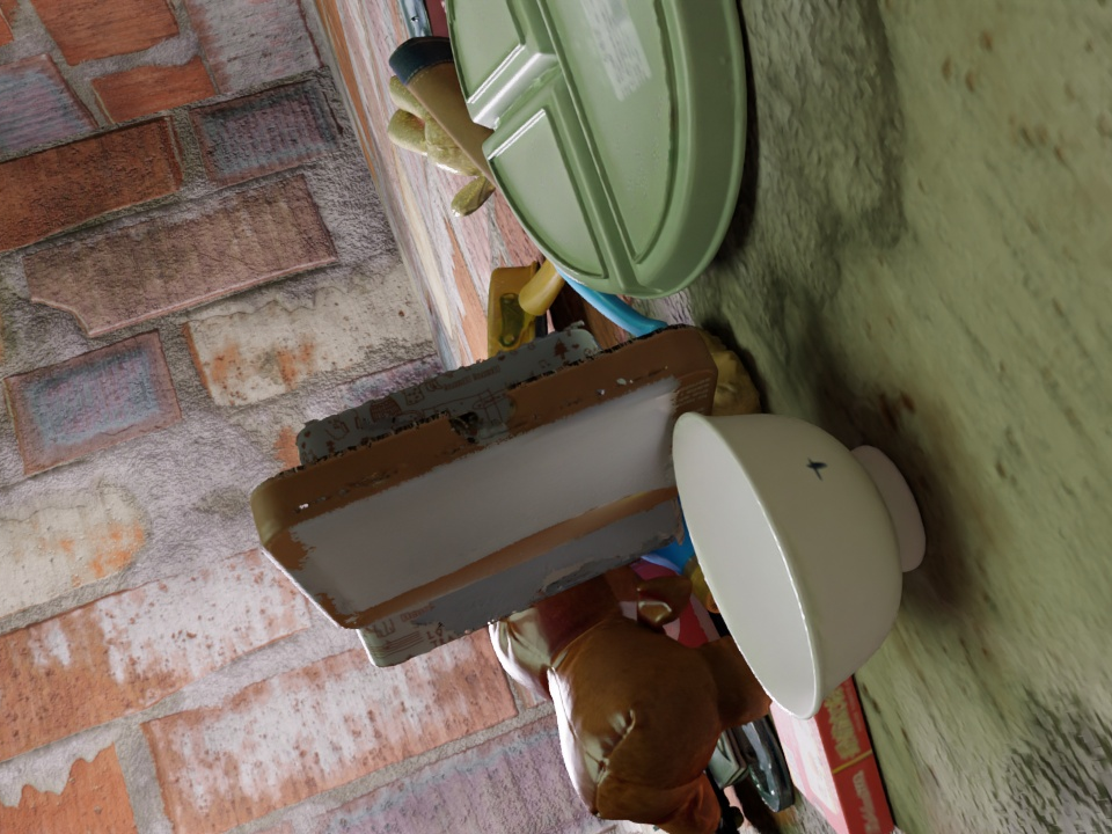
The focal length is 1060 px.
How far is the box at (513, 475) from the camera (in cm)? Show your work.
Edges: (271, 561), (717, 372)
Physical size ≈ 22.8 cm
Apparent size = √((717 - 271)² + (561 - 372)²) = 484 px
Depth = focal length · physical size / apparent size = 1060 · 22.8 / 484 = 49.9 cm
